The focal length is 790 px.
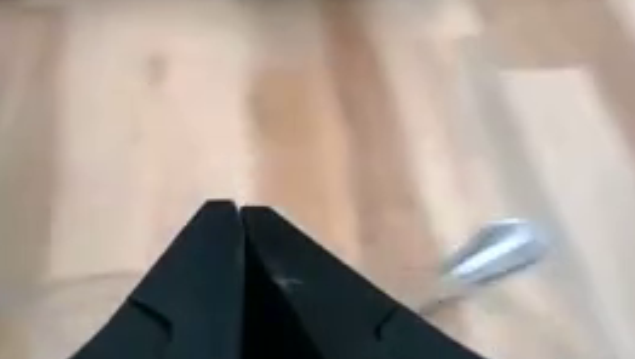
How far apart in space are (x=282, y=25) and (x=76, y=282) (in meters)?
0.200

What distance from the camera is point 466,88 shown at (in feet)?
1.381

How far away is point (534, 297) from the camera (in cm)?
33.6

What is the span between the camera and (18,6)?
0.451 metres

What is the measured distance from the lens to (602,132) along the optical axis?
40.4 cm

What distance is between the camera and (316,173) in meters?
0.374

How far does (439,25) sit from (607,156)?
0.116 m

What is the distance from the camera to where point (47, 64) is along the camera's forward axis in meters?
0.415

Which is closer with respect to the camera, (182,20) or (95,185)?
(95,185)

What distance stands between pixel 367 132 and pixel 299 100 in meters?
0.039

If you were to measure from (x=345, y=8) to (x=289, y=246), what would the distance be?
1.273 feet

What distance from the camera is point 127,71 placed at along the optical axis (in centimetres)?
41.5

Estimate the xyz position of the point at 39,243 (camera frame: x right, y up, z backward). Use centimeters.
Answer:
(-12.2, -2.9, -33.4)

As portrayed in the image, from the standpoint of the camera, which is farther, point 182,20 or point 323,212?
point 182,20

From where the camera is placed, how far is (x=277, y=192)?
1.195ft

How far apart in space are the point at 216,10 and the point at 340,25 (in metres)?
0.072

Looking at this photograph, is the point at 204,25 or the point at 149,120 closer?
the point at 149,120

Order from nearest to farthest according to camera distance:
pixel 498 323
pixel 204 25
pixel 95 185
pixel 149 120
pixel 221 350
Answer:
pixel 221 350 < pixel 498 323 < pixel 95 185 < pixel 149 120 < pixel 204 25

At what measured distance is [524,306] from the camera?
13.12 inches

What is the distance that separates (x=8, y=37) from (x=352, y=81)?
0.650 feet

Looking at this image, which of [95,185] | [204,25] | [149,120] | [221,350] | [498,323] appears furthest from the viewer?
[204,25]

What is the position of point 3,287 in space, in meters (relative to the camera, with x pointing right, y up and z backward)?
(-0.131, -0.046, -0.317)

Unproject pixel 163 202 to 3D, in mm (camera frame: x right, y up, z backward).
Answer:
(-70, -11, -355)
